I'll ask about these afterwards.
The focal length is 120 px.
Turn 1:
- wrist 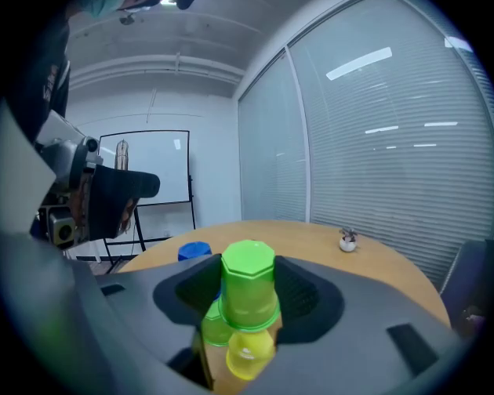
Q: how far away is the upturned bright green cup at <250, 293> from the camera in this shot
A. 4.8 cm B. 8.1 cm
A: B.
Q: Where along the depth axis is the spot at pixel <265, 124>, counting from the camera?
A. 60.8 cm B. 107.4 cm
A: B.
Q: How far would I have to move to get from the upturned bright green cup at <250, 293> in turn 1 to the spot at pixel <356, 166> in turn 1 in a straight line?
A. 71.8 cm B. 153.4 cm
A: A.
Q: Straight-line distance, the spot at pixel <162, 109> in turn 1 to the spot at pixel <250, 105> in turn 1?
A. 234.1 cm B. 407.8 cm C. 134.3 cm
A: C.
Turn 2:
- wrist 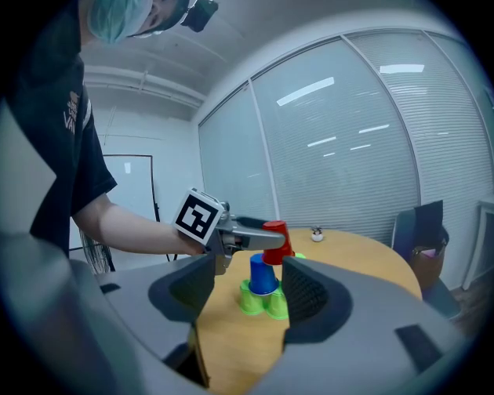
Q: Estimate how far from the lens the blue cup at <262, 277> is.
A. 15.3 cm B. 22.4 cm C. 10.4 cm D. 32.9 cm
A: B.
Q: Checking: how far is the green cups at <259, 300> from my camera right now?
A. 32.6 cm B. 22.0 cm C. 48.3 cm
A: B.
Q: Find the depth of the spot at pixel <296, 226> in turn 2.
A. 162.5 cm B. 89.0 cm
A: B.
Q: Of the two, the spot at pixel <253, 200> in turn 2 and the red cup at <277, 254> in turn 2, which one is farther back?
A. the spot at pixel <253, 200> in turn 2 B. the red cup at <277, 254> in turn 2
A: A.
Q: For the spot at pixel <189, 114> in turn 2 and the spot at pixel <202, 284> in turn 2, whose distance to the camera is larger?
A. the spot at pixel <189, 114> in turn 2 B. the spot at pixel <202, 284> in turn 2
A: A.
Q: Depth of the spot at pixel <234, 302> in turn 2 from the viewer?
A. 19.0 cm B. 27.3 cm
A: B.
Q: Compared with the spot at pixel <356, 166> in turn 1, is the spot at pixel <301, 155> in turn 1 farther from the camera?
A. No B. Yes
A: B.
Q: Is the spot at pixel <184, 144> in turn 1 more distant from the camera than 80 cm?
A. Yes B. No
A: A.
